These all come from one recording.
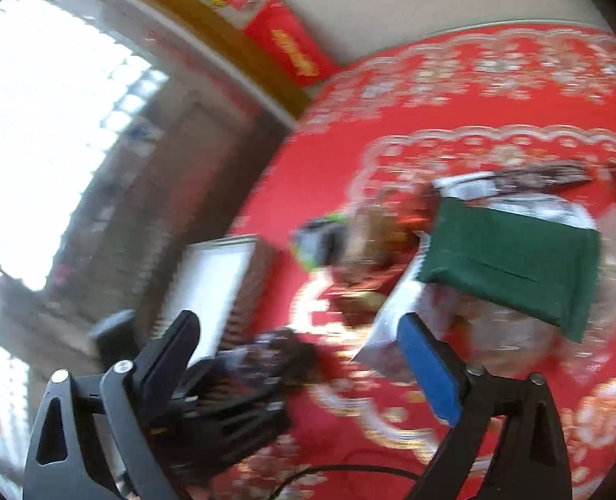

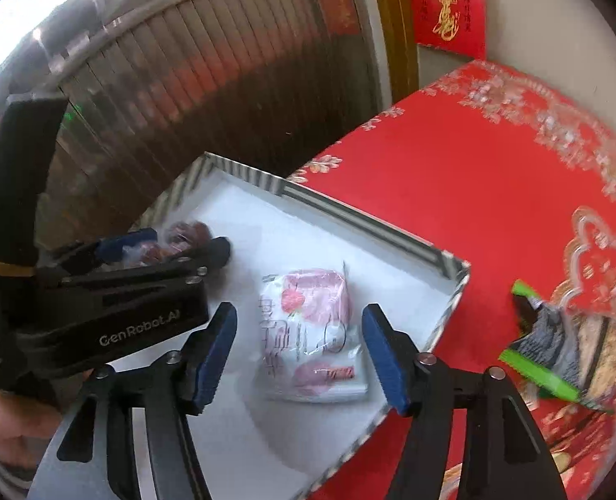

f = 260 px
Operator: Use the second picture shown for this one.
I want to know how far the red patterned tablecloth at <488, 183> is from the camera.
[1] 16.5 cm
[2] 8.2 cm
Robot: 1
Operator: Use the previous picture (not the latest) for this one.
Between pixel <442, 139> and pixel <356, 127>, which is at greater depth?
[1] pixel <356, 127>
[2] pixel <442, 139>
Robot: 1
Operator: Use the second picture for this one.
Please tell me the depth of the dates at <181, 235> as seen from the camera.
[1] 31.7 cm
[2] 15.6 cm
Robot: 2
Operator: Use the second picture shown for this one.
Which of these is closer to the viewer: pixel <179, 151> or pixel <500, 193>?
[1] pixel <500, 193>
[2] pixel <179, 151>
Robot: 1
